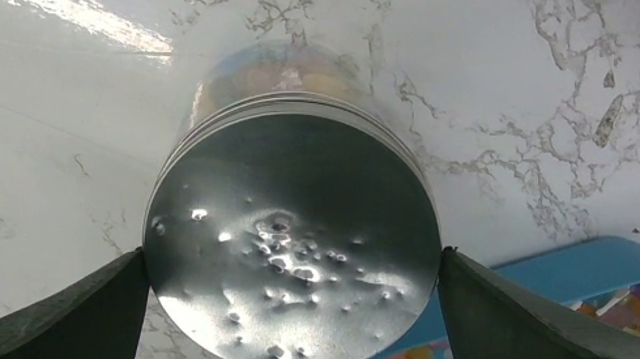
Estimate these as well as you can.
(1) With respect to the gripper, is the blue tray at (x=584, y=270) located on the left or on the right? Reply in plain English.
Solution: To bring the tool in line with the blue tray at (x=584, y=270), nudge it right.
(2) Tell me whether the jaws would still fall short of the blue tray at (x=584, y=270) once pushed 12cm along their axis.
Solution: No
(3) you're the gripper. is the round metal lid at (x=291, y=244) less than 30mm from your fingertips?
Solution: Yes
